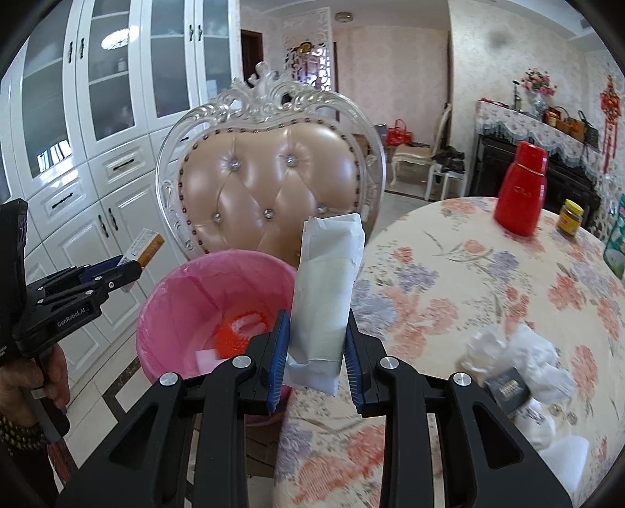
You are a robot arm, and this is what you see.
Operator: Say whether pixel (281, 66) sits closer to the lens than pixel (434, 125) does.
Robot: Yep
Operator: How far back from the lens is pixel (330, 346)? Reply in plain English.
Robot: Its depth is about 11 cm.
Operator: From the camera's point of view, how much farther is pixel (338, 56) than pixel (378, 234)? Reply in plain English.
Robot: 249 cm farther.
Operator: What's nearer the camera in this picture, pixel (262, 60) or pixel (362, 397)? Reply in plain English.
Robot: That would be pixel (362, 397).
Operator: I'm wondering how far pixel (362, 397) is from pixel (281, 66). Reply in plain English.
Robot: They're about 370 cm apart.
